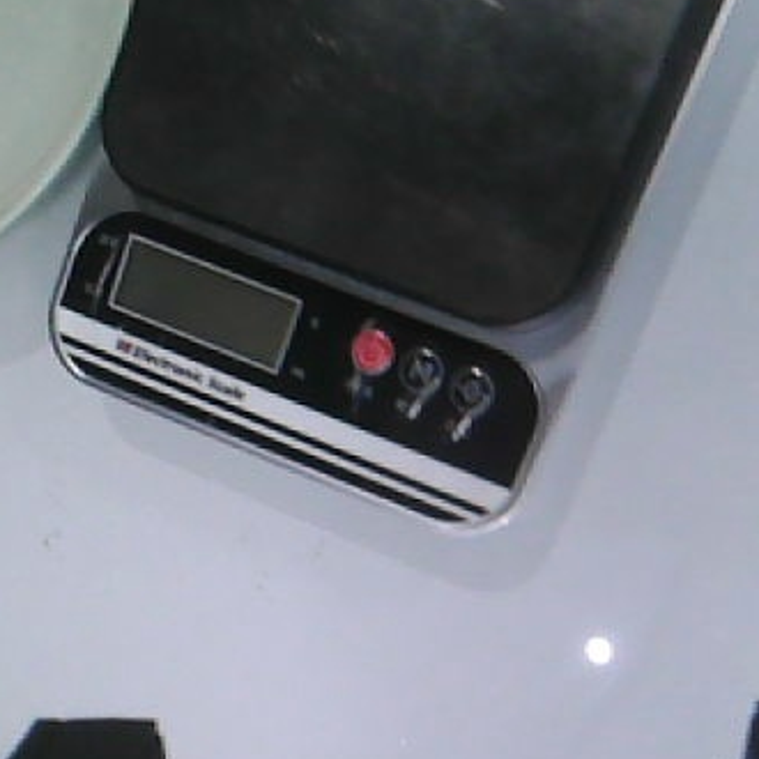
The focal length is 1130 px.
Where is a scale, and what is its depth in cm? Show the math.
Pixel: (366, 192)
Opposite edges: (120, 58), (612, 254)
Apparent size = sqrt((612 - 120)^2 + (254 - 58)^2) = 530 px
True size ≈ 13.9 cm
Distance = focal length * true size / apparent size = 1130 * 13.9 / 530 = 29.6 cm
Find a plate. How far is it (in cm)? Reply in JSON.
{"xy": [3, 49], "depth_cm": 34.5}
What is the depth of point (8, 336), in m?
0.35
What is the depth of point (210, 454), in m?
0.34
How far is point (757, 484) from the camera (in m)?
0.30
